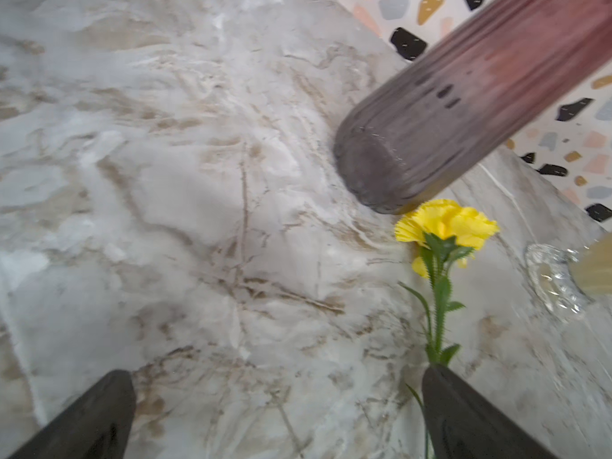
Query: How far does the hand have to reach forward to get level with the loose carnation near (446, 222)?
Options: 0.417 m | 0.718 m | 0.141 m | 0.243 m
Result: 0.141 m
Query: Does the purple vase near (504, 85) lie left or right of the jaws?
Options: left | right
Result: right
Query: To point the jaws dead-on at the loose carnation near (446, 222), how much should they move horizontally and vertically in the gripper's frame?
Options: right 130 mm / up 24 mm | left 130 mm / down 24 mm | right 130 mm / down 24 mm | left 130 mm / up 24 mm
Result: right 130 mm / down 24 mm
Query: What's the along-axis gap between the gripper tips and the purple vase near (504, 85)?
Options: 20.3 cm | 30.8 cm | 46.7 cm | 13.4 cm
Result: 13.4 cm
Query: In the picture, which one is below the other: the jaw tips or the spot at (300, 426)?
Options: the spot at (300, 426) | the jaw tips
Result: the spot at (300, 426)
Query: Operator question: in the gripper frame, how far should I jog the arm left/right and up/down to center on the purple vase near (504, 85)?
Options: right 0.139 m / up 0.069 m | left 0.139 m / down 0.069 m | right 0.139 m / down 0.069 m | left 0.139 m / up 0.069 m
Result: right 0.139 m / up 0.069 m
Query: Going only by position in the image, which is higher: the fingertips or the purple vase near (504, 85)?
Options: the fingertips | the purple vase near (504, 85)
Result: the purple vase near (504, 85)
